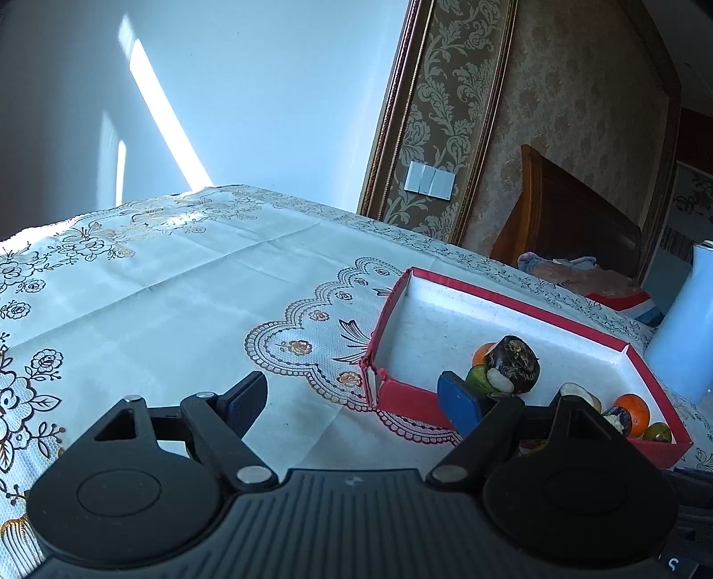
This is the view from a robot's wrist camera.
Operator: Which object, the spot at pixel x=308, y=347 or the spot at pixel x=526, y=427, has more distance to the camera?
Robot: The spot at pixel x=308, y=347 is farther.
Operator: How far do you reckon the spot at pixel x=397, y=139 is from the spot at pixel x=253, y=276? Roughly is fine.
Robot: I'd say 28 inches.
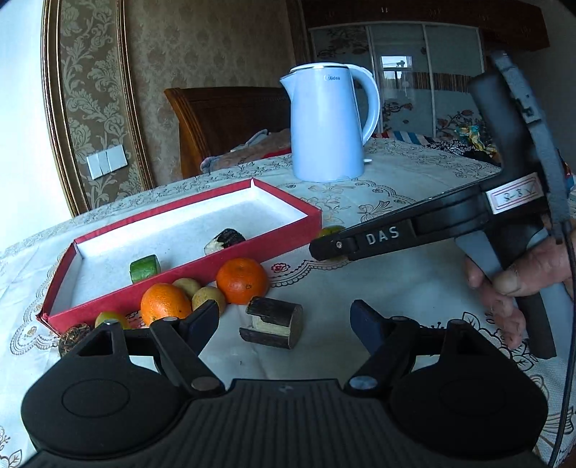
Operator: Which object, the spot at pixel x=284, y=307 or the spot at pixel x=383, y=153, has more distance to the camera?
Robot: The spot at pixel x=383, y=153 is farther.
Operator: How far do you reckon the spot at pixel x=381, y=38 is from the spot at pixel x=410, y=29? Roughly is fine.
Robot: I'd say 18 inches.
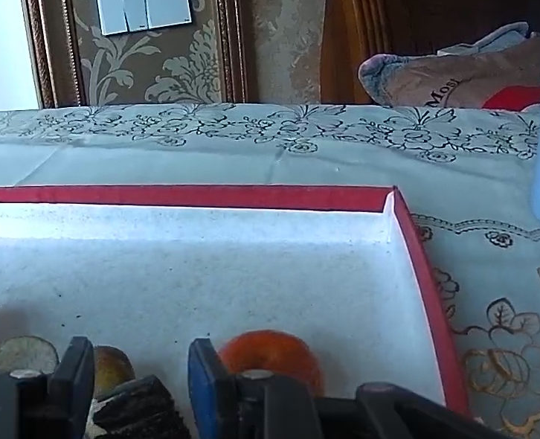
Operator: Which object, the spot at pixel x=47, y=428 or the spot at pixel x=297, y=295, has more distance to the camera?
Robot: The spot at pixel x=297, y=295 is farther.
Operator: How far do you reckon the spot at pixel x=421, y=207 is from the spot at pixel x=105, y=22? Roughly is fine.
Robot: I'd say 29 inches.
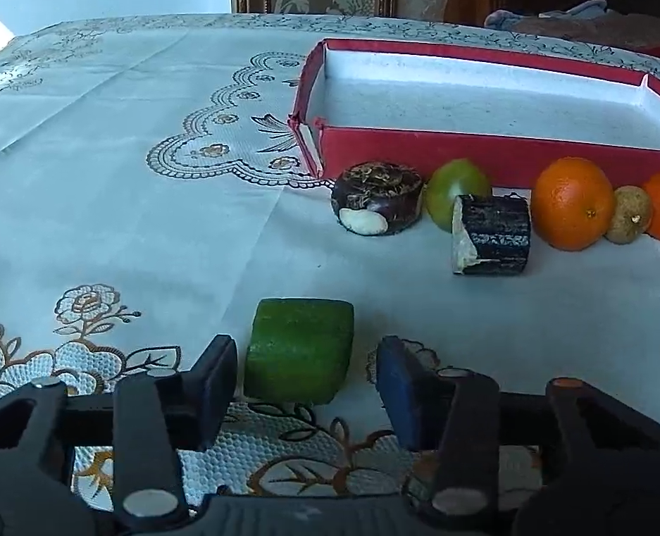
Operator: Which object, the spot at pixel x=32, y=59 or the spot at pixel x=14, y=321, has more distance to the camera?
Robot: The spot at pixel x=32, y=59 is farther.
Operator: How far do you reckon the spot at pixel x=113, y=113 is from the spot at pixel x=14, y=321? Roughly is fine.
Robot: I'd say 9 inches.
